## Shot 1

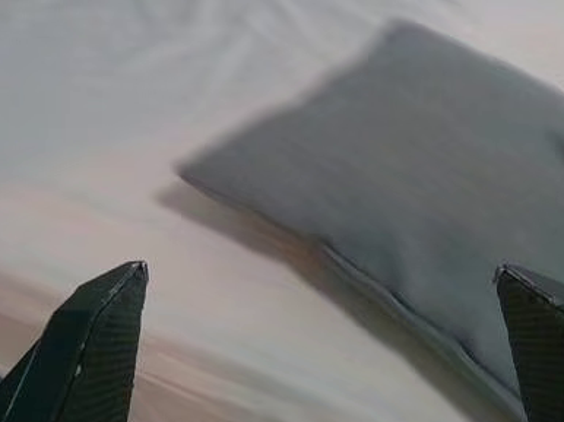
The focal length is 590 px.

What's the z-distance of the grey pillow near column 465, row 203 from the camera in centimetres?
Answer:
Around 35.5 centimetres.
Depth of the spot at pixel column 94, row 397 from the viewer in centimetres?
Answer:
Roughly 8.3 centimetres from the viewpoint.
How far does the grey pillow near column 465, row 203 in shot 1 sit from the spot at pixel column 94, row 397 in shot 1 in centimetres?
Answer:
~30.6 centimetres
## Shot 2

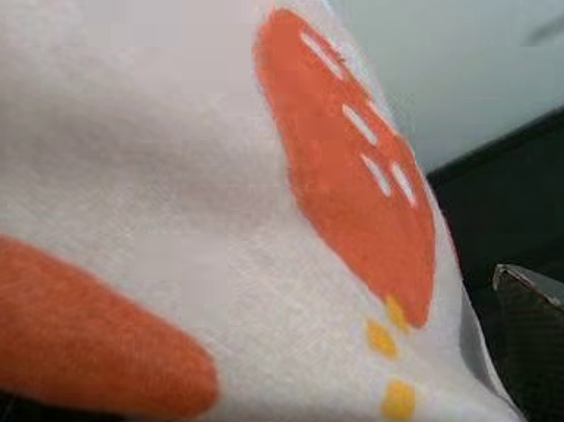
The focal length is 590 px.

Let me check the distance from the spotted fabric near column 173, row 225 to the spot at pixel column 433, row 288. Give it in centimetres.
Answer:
They're about 4.9 centimetres apart.
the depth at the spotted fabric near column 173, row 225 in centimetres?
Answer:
Maybe 6.1 centimetres.
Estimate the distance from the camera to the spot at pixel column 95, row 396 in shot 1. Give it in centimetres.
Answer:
About 8.3 centimetres from the camera.
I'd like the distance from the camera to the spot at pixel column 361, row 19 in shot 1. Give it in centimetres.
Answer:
Depth: 69.9 centimetres.
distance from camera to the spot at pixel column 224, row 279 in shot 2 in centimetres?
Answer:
6.1 centimetres, roughly.
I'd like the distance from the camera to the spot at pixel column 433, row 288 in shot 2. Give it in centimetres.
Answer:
Maybe 9.4 centimetres.
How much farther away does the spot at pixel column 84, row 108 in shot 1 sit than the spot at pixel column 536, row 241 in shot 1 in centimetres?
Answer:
That's about 22.1 centimetres.
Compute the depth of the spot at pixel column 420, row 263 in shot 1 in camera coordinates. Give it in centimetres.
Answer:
Roughly 35.0 centimetres from the viewpoint.
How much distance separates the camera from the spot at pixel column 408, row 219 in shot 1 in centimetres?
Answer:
About 35.6 centimetres.
